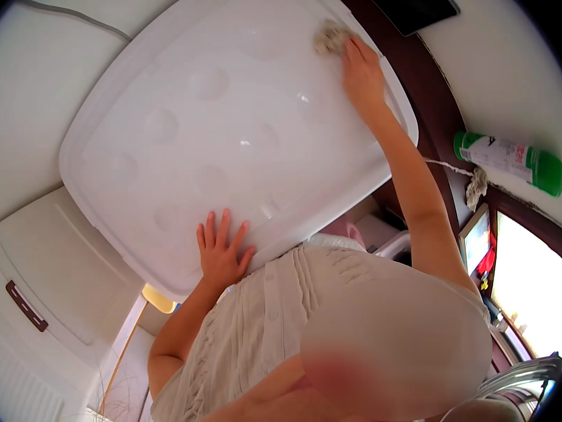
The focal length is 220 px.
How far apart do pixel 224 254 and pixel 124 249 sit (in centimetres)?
27.6

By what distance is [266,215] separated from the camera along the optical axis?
436 mm

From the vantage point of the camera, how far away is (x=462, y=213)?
0.485 m

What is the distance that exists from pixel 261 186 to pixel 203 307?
27.9 centimetres

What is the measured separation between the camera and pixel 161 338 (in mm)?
315

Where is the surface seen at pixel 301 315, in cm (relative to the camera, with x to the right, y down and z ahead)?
(2.9, 13.3, 25.4)

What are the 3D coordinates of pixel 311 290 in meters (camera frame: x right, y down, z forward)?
(0.045, 0.114, 0.295)

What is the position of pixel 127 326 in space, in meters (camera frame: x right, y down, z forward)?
(-1.007, 0.763, 1.009)

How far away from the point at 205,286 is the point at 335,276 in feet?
0.928

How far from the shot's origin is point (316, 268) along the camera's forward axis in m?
0.329

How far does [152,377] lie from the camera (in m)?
0.263

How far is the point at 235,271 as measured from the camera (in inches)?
17.08

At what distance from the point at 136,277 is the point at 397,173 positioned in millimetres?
686

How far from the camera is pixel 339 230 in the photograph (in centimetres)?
61.8

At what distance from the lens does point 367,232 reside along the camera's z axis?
1.261m

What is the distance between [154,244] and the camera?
17.01 inches

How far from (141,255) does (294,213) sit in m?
0.383

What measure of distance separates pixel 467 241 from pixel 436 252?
455 millimetres
